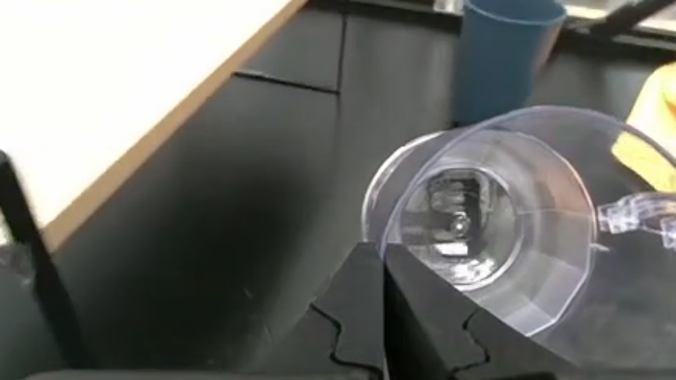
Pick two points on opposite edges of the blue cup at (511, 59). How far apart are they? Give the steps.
Physical span: about 7.2 cm
Edge pixels: (459, 51), (542, 64)
Apparent span = sqrt((542 - 459)^2 + (64 - 51)^2) = 84 px
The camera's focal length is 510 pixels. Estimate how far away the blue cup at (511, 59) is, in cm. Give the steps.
Depth = focal length * physical span / apparent span = 510 * 7.2 / 84 = 43.7 cm
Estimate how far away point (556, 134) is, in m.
0.147
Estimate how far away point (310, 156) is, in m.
0.454
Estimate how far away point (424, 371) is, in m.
0.070
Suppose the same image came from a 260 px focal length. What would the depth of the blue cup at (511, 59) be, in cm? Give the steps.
Depth = focal length * physical span / apparent span = 260 * 7.2 / 84 = 22.3 cm
